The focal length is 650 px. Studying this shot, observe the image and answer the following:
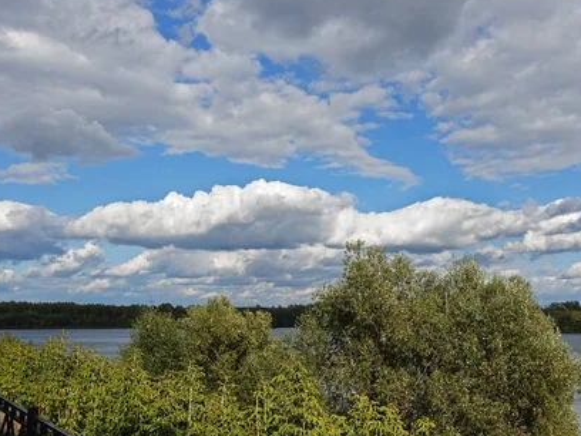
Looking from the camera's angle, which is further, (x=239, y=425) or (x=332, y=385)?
(x=332, y=385)

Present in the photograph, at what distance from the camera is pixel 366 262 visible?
99.2ft

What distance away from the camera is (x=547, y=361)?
28.1m

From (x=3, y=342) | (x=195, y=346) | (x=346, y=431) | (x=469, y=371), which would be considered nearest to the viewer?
(x=346, y=431)

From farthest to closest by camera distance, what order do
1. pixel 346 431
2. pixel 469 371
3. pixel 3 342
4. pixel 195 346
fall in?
pixel 195 346 > pixel 3 342 > pixel 469 371 > pixel 346 431

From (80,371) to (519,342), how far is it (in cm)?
1927

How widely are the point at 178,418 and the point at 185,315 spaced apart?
136ft

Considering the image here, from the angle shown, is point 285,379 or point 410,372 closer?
point 285,379

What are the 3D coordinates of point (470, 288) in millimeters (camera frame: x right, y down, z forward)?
(8666, 3400, 30951)

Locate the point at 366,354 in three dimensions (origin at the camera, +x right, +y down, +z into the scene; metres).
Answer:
(3.39, 6.05, 28.76)

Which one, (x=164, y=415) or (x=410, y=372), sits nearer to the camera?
(x=164, y=415)

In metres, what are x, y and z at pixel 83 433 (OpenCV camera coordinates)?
(-4.65, 4.85, 14.74)

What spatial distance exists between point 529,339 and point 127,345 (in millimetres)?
39272

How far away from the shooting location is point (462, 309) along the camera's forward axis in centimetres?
2956

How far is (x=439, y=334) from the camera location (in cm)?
2885

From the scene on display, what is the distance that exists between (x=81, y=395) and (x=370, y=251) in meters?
17.5

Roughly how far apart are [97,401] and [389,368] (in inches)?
650

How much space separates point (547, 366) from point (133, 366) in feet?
63.3

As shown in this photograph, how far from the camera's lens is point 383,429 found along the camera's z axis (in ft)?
34.8

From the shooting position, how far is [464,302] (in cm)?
2965

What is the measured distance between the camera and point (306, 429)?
1054cm

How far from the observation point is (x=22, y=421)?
29.8ft

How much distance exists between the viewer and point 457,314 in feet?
97.0
